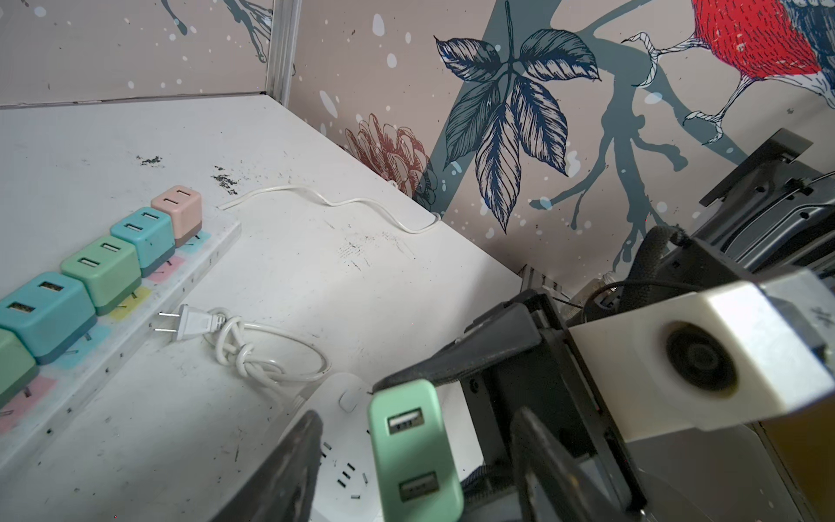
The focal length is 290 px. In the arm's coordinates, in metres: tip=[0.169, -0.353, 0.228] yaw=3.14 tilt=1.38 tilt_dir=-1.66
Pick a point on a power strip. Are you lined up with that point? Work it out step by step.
Power strip: pixel (346, 499)
Going straight down, the gripper lands at: (405, 432)
Error right in the picture ≈ 0.026 m, ignoring height (the point only appears left of the landing spot because of the viewpoint)
Error up in the picture ≈ 0.026 m, ignoring height (the point only appears below the landing spot because of the viewpoint)
Picture right, in the arm's axes = (cos(yaw), sin(yaw)) = (cos(3.14), sin(3.14)) = (-1.000, 0.002)
Picture up, in the arm's axes = (-sin(yaw), cos(yaw)) = (-0.002, -1.000)
Move = error right × picture right + error up × picture up = 0.026 × (-1.000, 0.002) + 0.026 × (-0.002, -1.000) = (-0.026, -0.026) m
Goal = tip + move = (0.169, -0.353) + (-0.026, -0.026) = (0.143, -0.379) m
Length of the move = √((-0.026)² + (-0.026)²) = 0.037 m
Lined up (within 0.02 m)? 0.037 ≥ 0.02, so no
